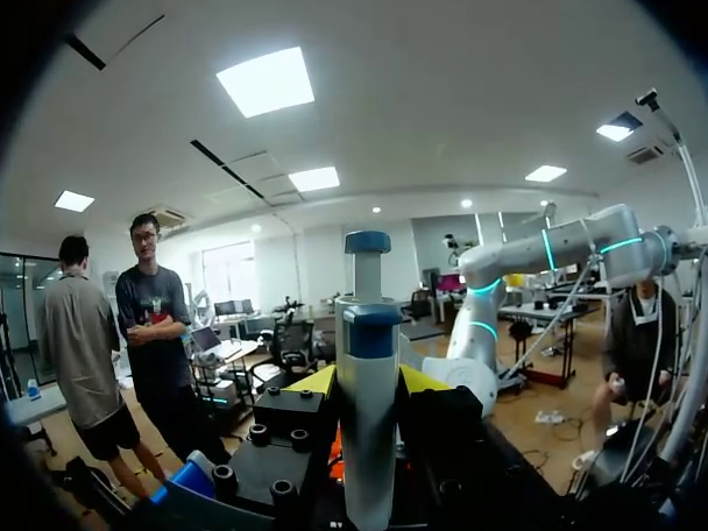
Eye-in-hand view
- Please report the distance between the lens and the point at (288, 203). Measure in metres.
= 3.858
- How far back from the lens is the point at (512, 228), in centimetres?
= 535.6
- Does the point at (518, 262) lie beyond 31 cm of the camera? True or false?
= True.
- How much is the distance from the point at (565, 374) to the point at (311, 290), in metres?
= 4.728
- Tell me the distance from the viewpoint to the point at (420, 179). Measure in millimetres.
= 3561
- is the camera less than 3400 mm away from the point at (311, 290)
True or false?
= False.
